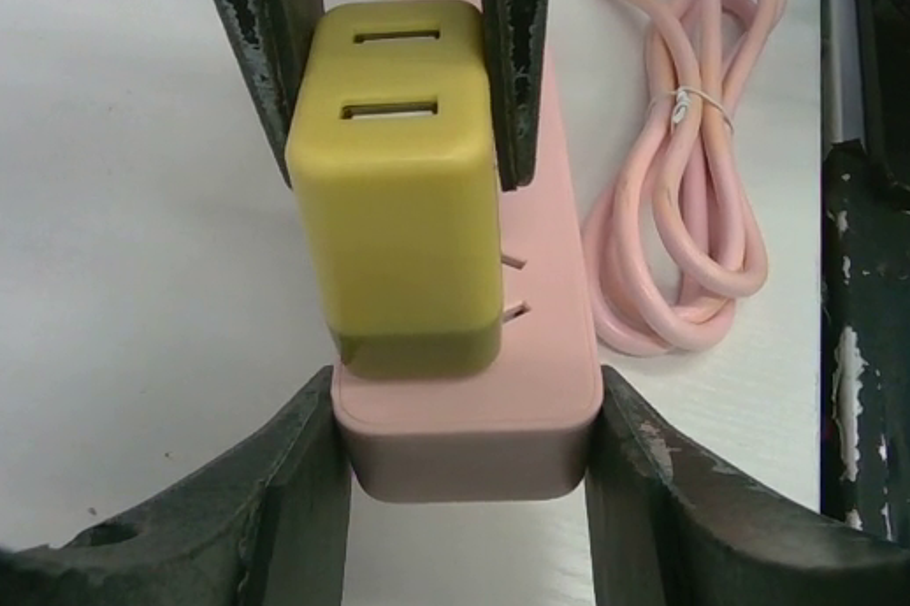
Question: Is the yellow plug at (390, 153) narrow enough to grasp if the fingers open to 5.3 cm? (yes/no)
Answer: yes

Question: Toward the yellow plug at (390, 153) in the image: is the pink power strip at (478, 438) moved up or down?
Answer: up

